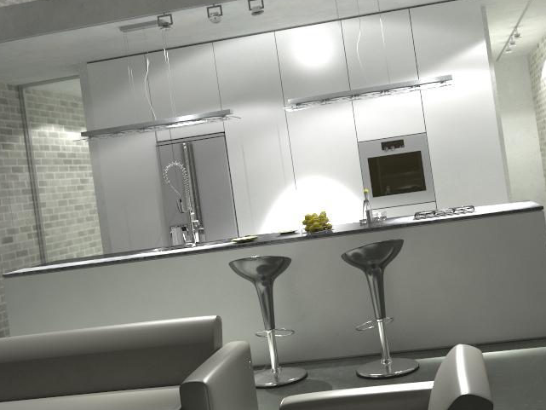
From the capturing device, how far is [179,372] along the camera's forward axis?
14.1 feet

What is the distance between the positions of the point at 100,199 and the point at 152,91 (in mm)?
1293

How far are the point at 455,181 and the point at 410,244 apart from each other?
199 centimetres

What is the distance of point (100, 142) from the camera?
8.26 meters

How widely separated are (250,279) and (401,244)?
111 cm

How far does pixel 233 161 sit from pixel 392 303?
2.82 metres

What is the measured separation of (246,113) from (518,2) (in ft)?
10.5

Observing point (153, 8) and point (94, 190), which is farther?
point (94, 190)

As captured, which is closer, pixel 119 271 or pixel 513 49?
pixel 119 271

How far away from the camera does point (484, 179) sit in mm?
7399

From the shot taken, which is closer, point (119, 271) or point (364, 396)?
point (364, 396)

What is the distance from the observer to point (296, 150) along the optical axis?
7.80m

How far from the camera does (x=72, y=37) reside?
7.02 meters

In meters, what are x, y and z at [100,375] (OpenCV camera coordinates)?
(-0.98, 0.97, 4.42)

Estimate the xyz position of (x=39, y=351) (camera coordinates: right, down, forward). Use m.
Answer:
(-1.36, 0.85, 4.56)

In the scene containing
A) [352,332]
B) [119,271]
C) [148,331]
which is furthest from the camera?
[119,271]

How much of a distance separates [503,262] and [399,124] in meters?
2.38

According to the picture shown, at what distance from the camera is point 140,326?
14.7 feet

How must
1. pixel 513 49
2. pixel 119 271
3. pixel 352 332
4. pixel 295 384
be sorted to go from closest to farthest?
pixel 295 384 < pixel 352 332 < pixel 119 271 < pixel 513 49

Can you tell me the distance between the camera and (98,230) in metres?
9.03

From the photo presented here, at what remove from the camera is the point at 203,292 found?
610 cm

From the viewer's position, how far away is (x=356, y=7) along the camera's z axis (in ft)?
23.6

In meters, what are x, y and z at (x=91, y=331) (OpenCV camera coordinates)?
(-1.06, 0.74, 4.55)
